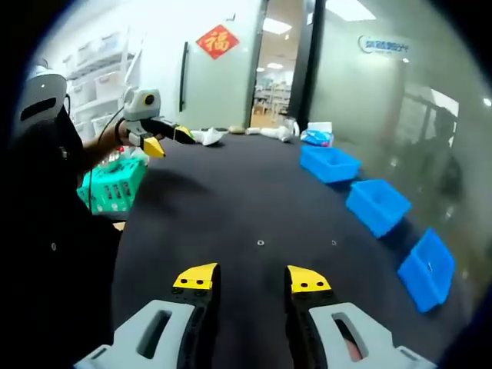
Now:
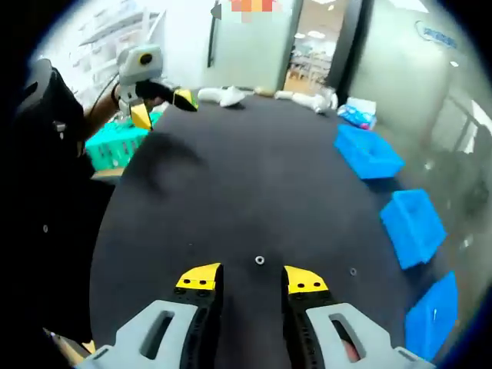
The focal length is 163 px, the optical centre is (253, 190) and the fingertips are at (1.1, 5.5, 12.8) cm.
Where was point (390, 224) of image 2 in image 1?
[356, 209]
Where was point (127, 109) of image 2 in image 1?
[138, 141]
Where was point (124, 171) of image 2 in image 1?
[132, 203]
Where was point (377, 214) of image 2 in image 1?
[344, 205]
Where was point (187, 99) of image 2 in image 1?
[187, 134]
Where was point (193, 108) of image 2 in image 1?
[192, 141]
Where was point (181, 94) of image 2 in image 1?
[181, 130]
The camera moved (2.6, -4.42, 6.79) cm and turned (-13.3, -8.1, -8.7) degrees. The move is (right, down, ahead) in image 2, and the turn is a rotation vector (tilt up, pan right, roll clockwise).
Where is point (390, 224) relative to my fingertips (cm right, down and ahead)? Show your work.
In image 1: (356, 209)
Lens distortion: too large to triangulate
Estimated depth ≈ 18.6 cm
Right of the camera ≈ 21.8 cm
Down from the camera ≈ 5.4 cm
From the fingertips = (right, down, depth) − fingertips = (21.8, 5.4, 18.6) − (1.1, 5.5, 12.8) = (20.7, -0.1, 5.8) cm
Would closing now pinch that exact spot? no
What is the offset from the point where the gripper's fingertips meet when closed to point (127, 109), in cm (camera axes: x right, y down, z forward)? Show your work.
In image 1: (138, 141)
Lens distortion: too large to triangulate
Estimated depth ≈ 16.2 cm
Right of the camera ≈ -18.4 cm
Down from the camera ≈ -11.8 cm
From the fingertips = (right, down, depth) − fingertips = (-18.4, -11.8, 16.2) − (1.1, 5.5, 12.8) = (-19.5, -17.3, 3.4) cm
Would closing now pinch that exact spot? no
